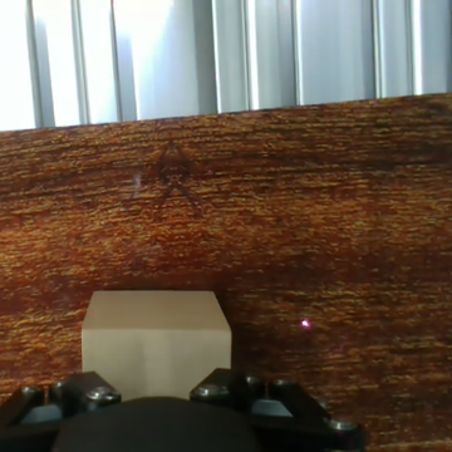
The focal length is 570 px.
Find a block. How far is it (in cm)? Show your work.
Position in the image: (155, 332)
Opposite edges: (82, 345), (230, 345)
Size in pixels = 230 − 82 = 148 px
Actual size ≈ 4.8 cm
Distance from the camera = focal length × actual size / size in pixels = 570 × 4.8 / 148 = 18.5 cm
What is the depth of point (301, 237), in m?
0.281
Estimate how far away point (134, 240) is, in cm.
28.0
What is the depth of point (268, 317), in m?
0.284
